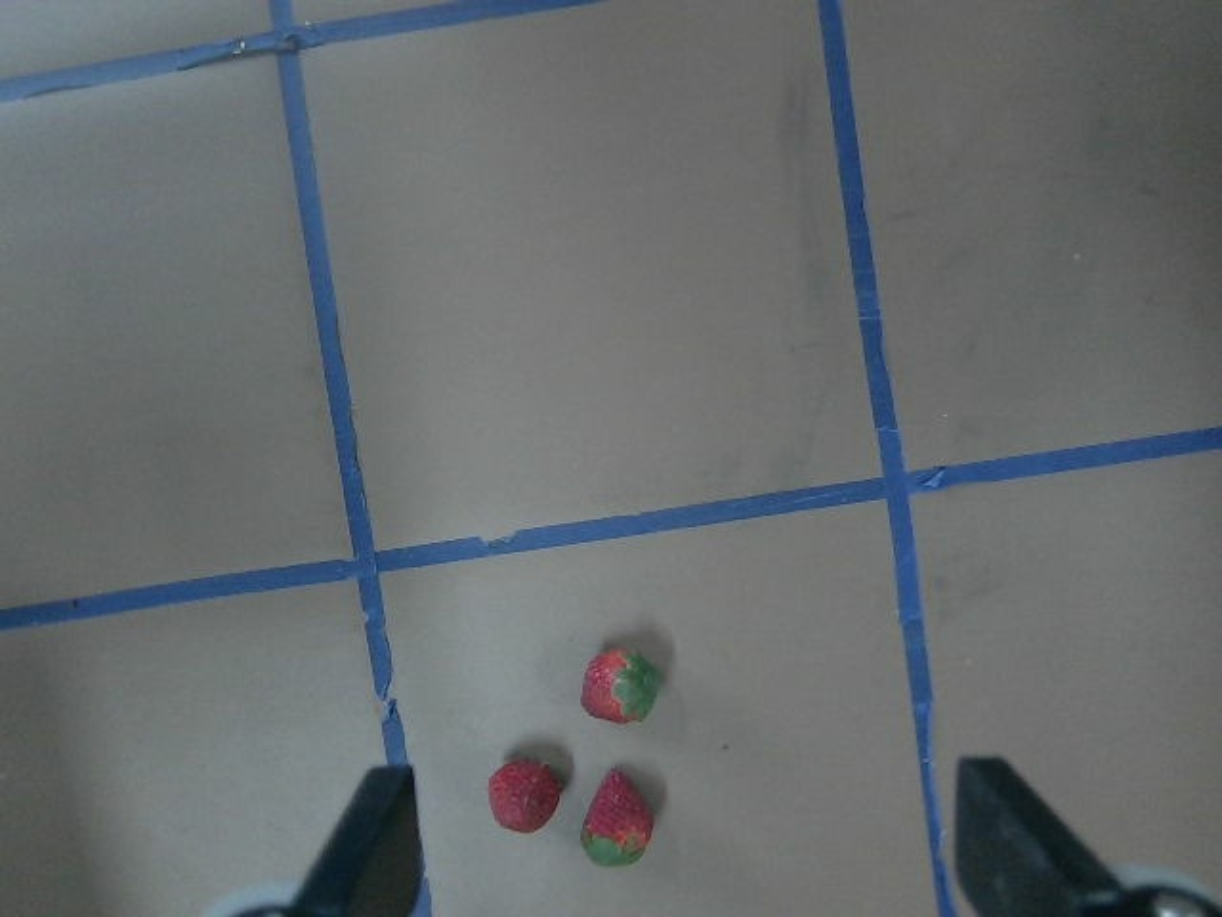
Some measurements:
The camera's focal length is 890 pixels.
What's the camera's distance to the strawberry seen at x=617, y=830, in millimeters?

about 379mm

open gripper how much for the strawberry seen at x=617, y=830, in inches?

about 1.1in

